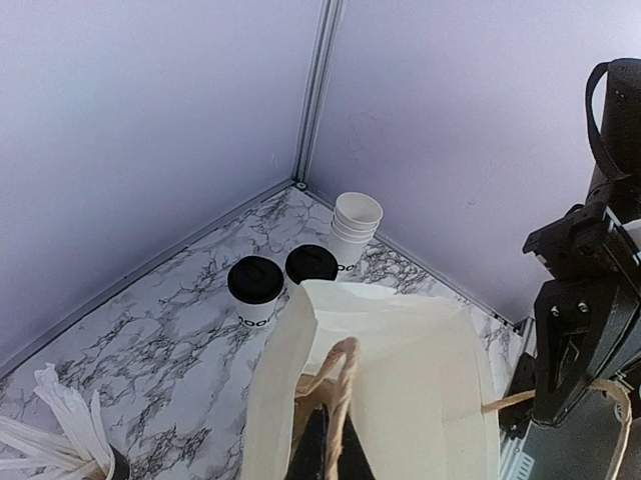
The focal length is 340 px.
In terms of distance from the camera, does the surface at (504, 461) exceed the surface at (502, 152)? no
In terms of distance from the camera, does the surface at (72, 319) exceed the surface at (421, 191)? no
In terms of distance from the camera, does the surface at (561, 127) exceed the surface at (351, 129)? no
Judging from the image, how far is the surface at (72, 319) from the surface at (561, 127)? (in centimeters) 98.3 cm
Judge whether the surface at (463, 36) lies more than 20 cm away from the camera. yes
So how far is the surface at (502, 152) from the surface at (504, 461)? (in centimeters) 59.1 cm
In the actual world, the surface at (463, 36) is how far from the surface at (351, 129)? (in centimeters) 35.2 cm
